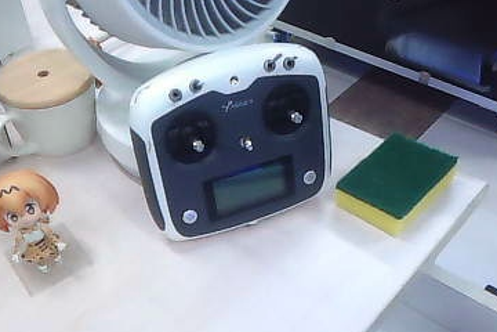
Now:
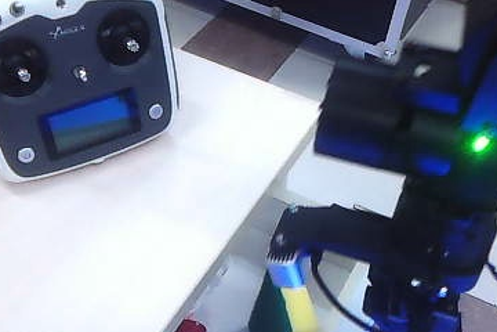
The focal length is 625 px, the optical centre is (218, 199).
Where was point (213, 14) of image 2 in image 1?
[357, 77]
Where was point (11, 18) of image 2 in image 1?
[190, 94]
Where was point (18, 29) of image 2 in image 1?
[195, 104]
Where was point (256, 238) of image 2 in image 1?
[404, 315]
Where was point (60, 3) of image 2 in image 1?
[233, 80]
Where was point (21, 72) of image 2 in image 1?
[195, 143]
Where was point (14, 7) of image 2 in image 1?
[194, 84]
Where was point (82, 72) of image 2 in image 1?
[247, 142]
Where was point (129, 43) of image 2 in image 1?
[292, 115]
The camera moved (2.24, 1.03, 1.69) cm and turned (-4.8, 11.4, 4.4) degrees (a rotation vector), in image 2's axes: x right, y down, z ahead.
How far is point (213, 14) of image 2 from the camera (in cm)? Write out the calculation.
Match in image 1: (357, 77)
Lens distortion: small
Corrected for the turn = (357, 77) rotated by (4.8, -11.4, -4.4) degrees = (220, 19)
Shift in x = 220 − 213 = 7 px, too small to triangulate
Estimated depth ≈ 211.9 cm
